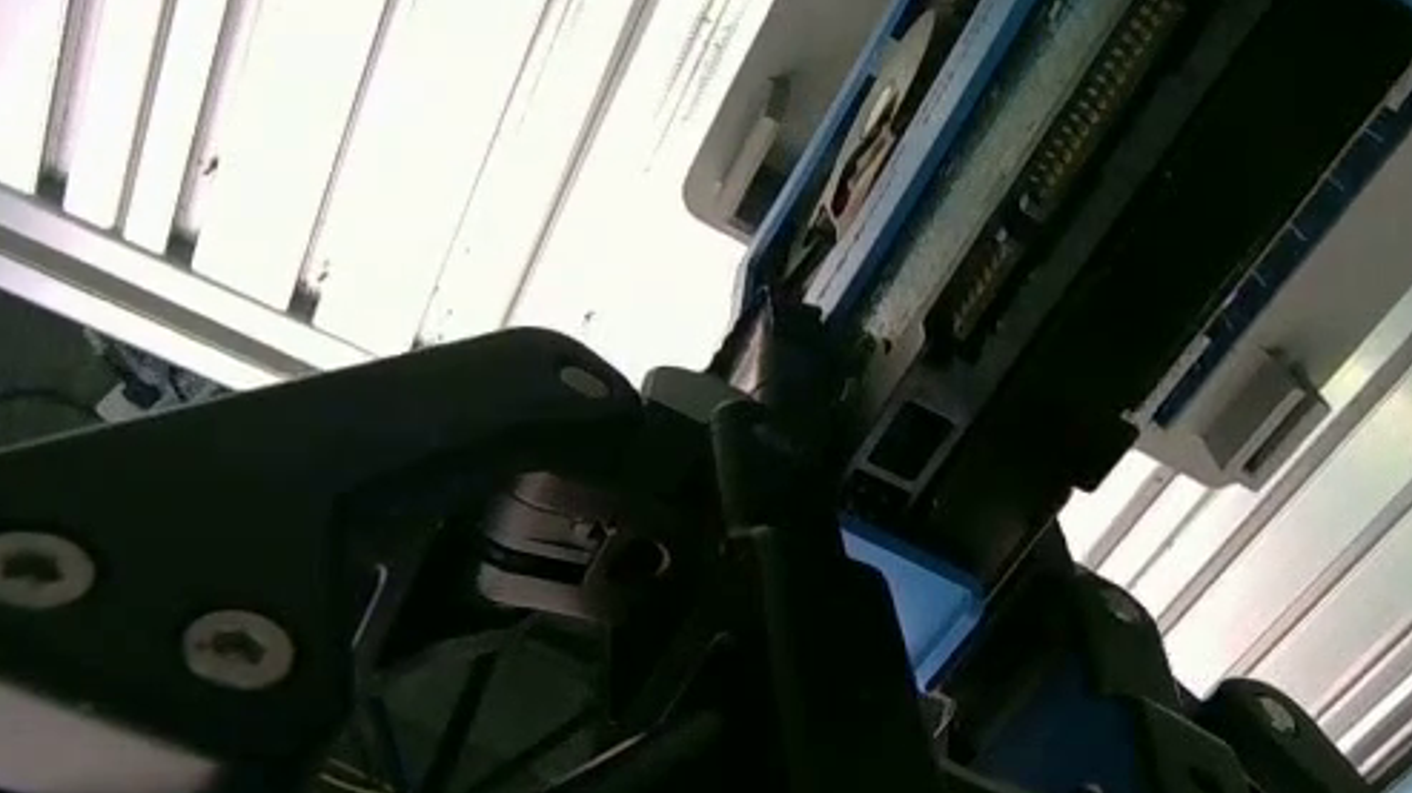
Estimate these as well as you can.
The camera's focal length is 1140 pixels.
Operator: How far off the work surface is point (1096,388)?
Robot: Roughly 23 cm.
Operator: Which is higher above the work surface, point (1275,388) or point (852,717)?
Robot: Point (852,717).
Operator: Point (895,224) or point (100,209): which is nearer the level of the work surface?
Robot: Point (100,209).
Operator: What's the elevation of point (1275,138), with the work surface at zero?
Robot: Roughly 23 cm.
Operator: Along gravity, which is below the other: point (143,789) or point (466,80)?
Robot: Point (466,80).
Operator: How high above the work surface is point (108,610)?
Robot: Roughly 29 cm.
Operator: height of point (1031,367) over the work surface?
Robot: Roughly 23 cm.
